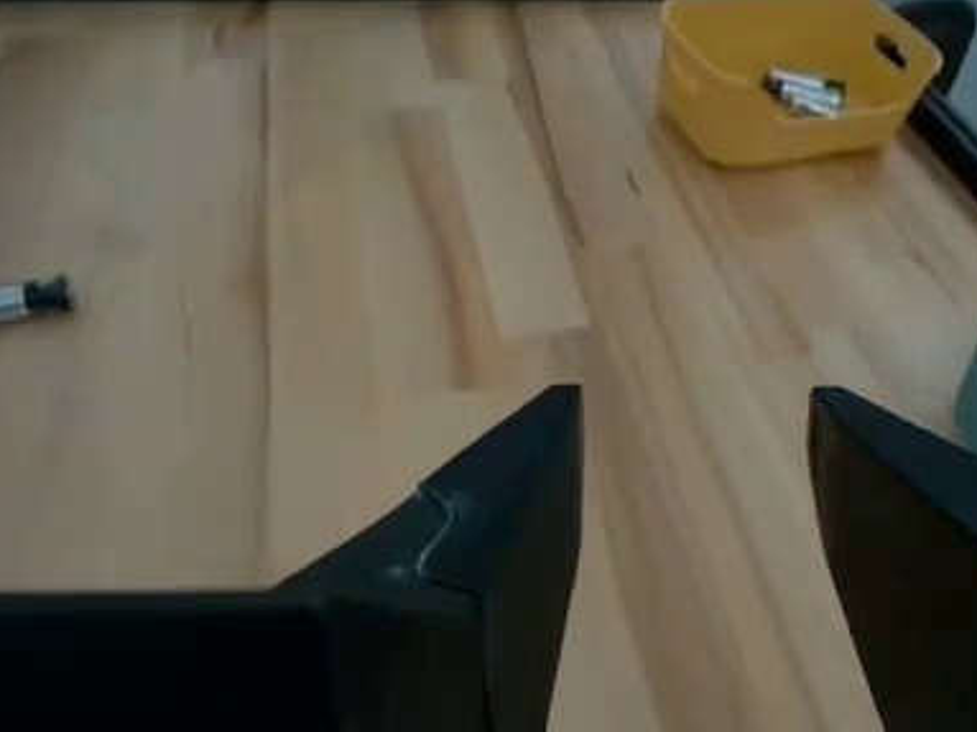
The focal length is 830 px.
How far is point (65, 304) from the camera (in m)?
0.330
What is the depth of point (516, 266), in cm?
39.0
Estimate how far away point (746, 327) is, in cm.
38.4
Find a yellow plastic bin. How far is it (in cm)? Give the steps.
Location: (799, 29)
Edges: (661, 84), (941, 64)
Span in the image = √((941 - 661)² + (84 - 64)²) = 281 px
Physical span ≈ 16.4 cm
Distance = focal length × physical span / span in the image = 830 × 16.4 / 281 = 48.4 cm
